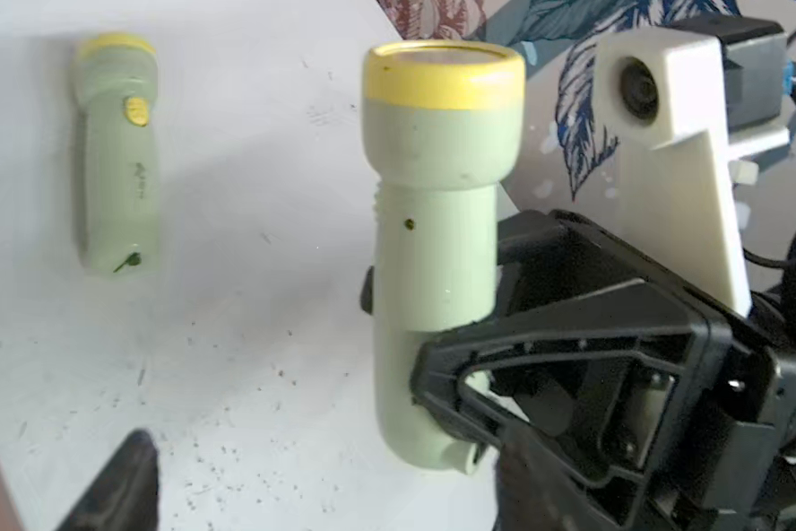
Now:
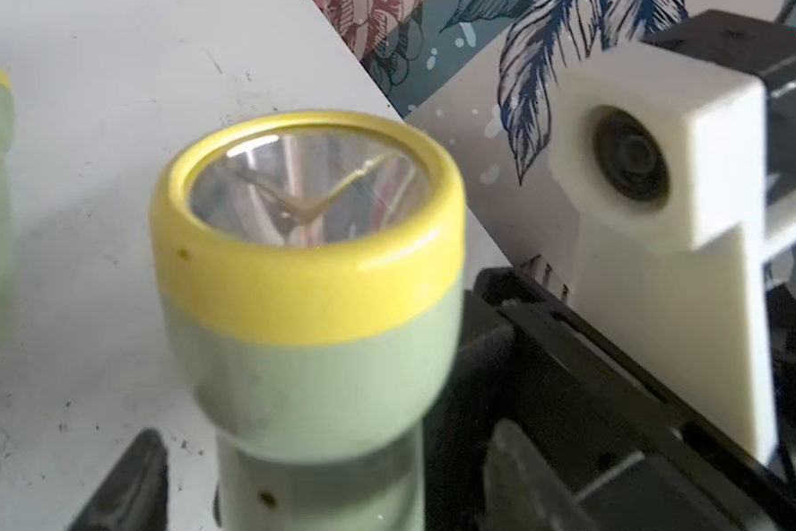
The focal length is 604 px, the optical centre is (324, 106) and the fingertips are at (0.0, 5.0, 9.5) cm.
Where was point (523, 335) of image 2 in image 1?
[573, 233]
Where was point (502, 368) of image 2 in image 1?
[560, 257]
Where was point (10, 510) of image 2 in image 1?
[153, 396]
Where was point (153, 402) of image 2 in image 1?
[257, 336]
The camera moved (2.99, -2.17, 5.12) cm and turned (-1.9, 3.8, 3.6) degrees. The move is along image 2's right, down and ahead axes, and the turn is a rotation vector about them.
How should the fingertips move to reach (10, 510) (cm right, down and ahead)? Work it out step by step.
Match in image 1: (153, 396)
Lens distortion: small
Corrected for the turn = (153, 396) rotated by (1.9, -3.8, -3.6) degrees = (130, 389)
Parallax in y = 389 - 510 = -121 px
Pixels from centre = 389 - 106 = 283 px
Depth = (focal length * move down - pixels from centre * move ahead) / parallax = (604 * (-2.17) - 283 * 5.12) / (-121) = (-1310.68 - 1448.96) / (-121) = -2759.64 / (-121) = 22.8 cm
Right of the camera ≈ -11.9 cm
Down from the camera ≈ 14.3 cm
Offset = (right, down, depth) - fingertips = (-11.9, 14.3, 22.8) - (0.0, 5.0, 9.5) = (-11.9, 9.3, 13.3) cm
Would the fingertips close on that exact spot? no
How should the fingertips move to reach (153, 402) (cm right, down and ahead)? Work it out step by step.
Match in image 1: (257, 336)
Lens distortion: small
Corrected for the turn = (257, 336) rotated by (1.9, -3.8, -3.6) degrees = (231, 320)
Parallax in y = 320 - 402 = -82 px
Pixels from centre = 320 - 106 = 214 px
Depth = (focal length * move down - pixels from centre * move ahead) / parallax = (604 * (-2.17) - 214 * 5.12) / (-82) = (-1310.68 - 1095.68) / (-82) = -2406.36 / (-82) = 29.3 cm
Right of the camera ≈ -8.3 cm
Down from the camera ≈ 13.5 cm
Offset = (right, down, depth) - fingertips = (-8.3, 13.5, 29.3) - (0.0, 5.0, 9.5) = (-8.3, 8.5, 19.8) cm
Would the fingertips close on that exact spot? no
